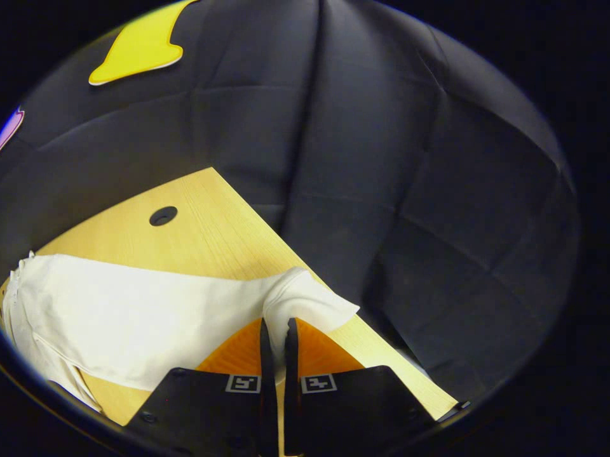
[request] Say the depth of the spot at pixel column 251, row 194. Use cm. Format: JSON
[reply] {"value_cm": 53.5}
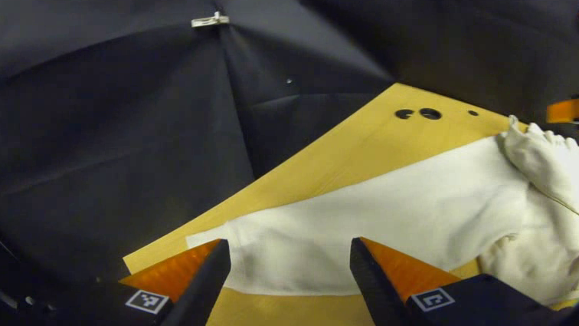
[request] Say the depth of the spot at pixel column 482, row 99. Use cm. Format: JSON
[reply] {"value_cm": 44.8}
